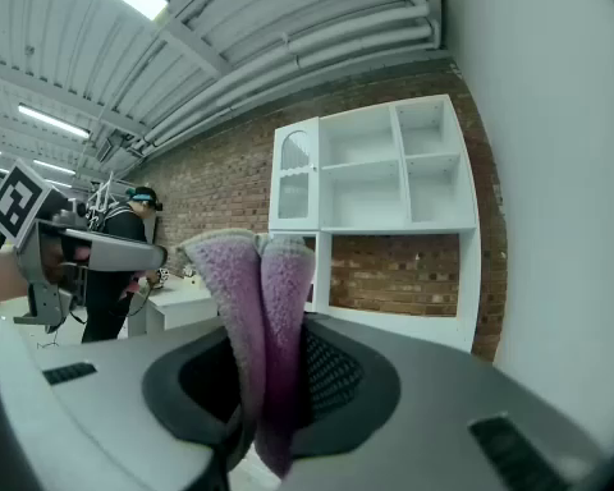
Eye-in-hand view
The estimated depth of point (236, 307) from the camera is 8.0 centimeters.
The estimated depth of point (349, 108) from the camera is 122.2 centimeters.
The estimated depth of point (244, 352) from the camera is 8.2 centimeters.
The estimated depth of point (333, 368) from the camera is 8.1 centimeters.
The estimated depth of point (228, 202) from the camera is 163.9 centimeters.
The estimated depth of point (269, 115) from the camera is 150.9 centimeters.
